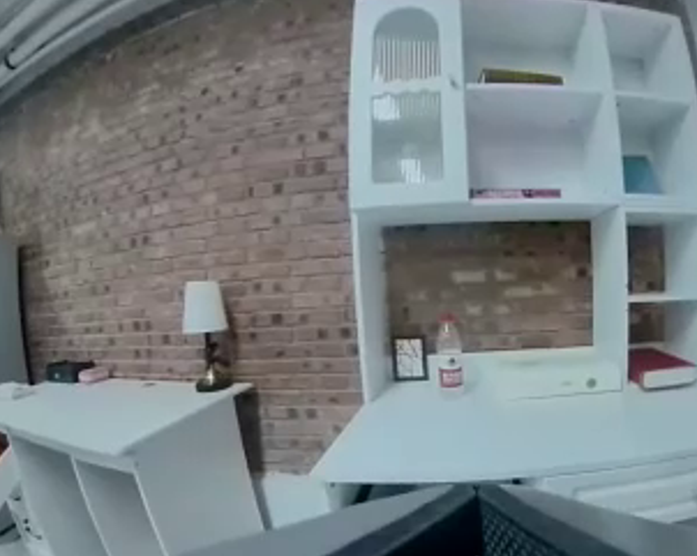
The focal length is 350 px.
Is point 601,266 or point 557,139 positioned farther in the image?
point 557,139

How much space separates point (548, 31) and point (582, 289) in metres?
0.90

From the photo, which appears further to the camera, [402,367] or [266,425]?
[266,425]

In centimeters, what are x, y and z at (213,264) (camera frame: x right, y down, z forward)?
(-52.5, -5.7, 141.4)

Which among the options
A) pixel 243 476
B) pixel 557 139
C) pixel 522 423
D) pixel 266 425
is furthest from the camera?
pixel 266 425

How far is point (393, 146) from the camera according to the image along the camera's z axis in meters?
0.88

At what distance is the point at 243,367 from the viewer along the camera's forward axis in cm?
137.2

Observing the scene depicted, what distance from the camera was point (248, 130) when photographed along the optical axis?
1387 millimetres

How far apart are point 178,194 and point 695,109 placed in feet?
6.11

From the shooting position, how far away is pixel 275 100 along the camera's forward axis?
1359mm

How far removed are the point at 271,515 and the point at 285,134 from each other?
1.51m

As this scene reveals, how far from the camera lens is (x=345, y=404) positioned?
124.8 cm

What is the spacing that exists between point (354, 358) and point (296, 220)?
0.54 metres

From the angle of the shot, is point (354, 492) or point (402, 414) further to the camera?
point (402, 414)

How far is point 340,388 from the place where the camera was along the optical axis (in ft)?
4.11

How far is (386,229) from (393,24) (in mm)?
635

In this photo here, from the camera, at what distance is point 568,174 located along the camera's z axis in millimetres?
968

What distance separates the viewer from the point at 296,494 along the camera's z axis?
1.30 metres

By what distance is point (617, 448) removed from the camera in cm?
43.8

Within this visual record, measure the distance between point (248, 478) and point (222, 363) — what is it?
0.44m

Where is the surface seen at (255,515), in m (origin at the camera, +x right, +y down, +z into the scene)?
(-0.414, 0.883, 1.216)

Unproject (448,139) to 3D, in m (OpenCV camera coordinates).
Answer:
(0.235, -0.356, 0.837)

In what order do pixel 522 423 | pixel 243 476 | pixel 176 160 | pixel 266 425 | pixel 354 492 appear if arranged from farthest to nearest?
pixel 176 160 > pixel 266 425 > pixel 243 476 > pixel 354 492 > pixel 522 423
